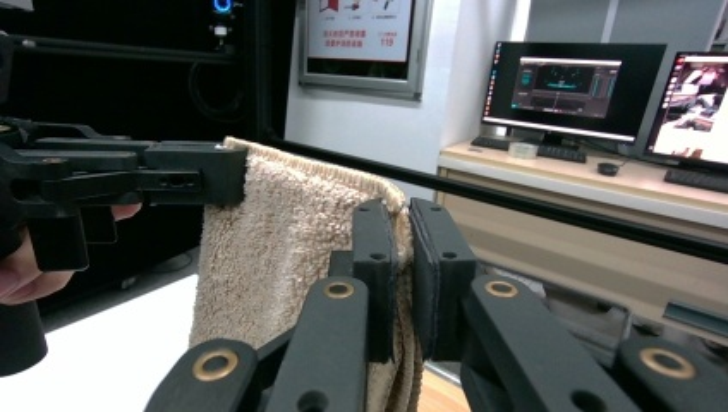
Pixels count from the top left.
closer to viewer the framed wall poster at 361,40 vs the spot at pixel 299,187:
the spot at pixel 299,187
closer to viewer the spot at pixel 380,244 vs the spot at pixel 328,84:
the spot at pixel 380,244
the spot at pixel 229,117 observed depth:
5.2 ft
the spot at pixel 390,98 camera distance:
4.9 ft
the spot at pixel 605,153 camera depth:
5.0 ft
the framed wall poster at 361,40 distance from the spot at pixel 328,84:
0.8 ft
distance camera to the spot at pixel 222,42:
4.7 ft
